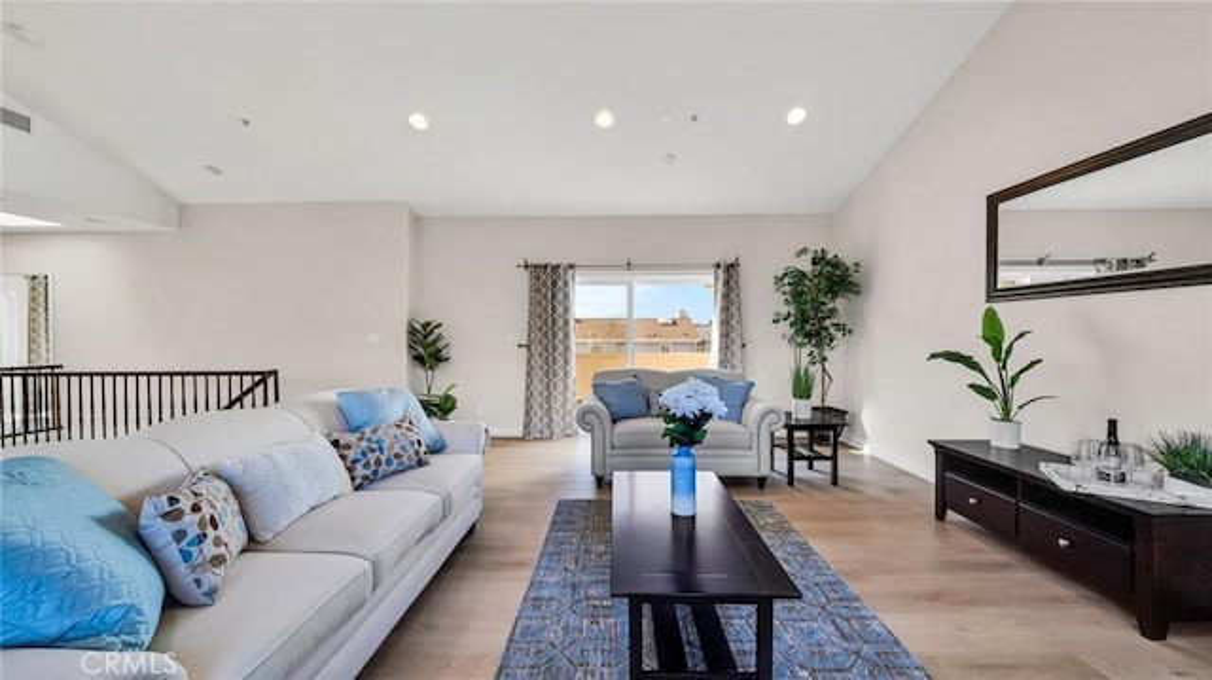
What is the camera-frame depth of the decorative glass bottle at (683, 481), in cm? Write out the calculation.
Edge pixels: (683, 445), (683, 517)
Physical size across the line of sight: about 31.6 cm
Apparent size = 517 - 445 = 72 px
Focal length: about 510 px
Distance = focal length * physical size / apparent size = 510 * 31.6 / 72 = 223.8 cm
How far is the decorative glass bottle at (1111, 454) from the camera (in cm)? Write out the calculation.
Edge pixels: (1109, 417), (1115, 483)
Physical size across the line of sight: about 31.4 cm
Apparent size = sqrt((1115 - 1109)^2 + (483 - 417)^2) = 66 px
Distance = focal length * physical size / apparent size = 510 * 31.4 / 66 = 242.6 cm
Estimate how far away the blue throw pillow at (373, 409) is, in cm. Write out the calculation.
Edge pixels: (338, 409), (403, 402)
Physical size across the line of sight: about 38.1 cm
Apparent size = sqrt((403 - 338)^2 + (409 - 402)^2) = 65 px
Distance = focal length * physical size / apparent size = 510 * 38.1 / 65 = 298.9 cm
